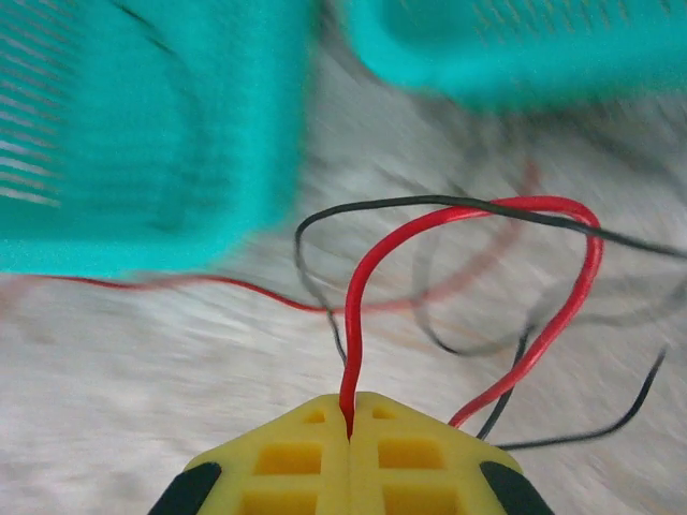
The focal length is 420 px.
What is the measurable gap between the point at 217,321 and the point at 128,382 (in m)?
0.082

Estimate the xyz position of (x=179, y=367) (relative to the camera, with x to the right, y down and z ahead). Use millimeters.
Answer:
(-110, 73, 277)

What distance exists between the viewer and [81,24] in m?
0.332

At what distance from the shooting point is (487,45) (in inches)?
5.34

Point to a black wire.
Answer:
(429,201)

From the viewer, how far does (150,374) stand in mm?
284

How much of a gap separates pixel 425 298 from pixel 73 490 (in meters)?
0.279

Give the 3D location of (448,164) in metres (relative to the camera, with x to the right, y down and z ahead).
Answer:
(0.059, -0.054, 0.241)

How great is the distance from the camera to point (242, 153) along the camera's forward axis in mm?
159

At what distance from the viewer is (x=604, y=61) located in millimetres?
126

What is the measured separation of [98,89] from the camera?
330mm

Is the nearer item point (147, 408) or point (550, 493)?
point (550, 493)

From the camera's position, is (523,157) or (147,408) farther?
(147,408)

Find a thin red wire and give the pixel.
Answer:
[351, 322]

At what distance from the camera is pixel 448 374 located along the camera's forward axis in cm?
22.5

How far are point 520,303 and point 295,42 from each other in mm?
196

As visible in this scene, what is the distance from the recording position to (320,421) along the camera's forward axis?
81 mm

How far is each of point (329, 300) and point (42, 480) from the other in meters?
0.253

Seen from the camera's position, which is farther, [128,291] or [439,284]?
[128,291]
